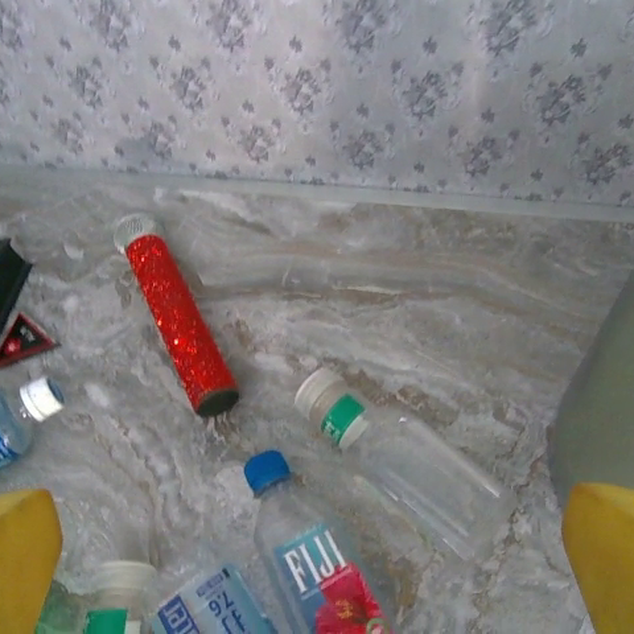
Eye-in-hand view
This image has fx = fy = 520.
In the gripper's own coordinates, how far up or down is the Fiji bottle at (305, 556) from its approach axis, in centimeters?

Move 19.2 centimeters down.

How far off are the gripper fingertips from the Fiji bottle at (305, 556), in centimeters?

It measures 24.4 centimeters.

